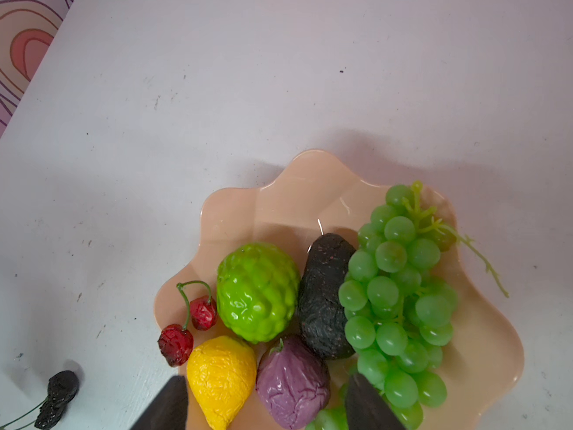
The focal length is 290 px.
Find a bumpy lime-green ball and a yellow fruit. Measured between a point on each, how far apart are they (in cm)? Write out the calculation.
Bumpy lime-green ball: pixel (257, 291), depth ≈ 21.3 cm
Yellow fruit: pixel (222, 379), depth ≈ 20.9 cm
Gap in the image plane ≈ 6.3 cm
Depth gap = 21.3 − 20.9 = 0.4 cm
Total distance = √(gap in the image plane² + depth gap²) = √(6.3² + 0.4²) = 6.3 cm
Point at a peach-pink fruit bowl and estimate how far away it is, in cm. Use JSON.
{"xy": [285, 207], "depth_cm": 27.1}
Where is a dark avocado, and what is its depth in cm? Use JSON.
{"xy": [325, 297], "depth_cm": 21.5}
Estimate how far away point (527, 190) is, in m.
0.244
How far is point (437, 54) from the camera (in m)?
0.298
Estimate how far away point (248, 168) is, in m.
0.336
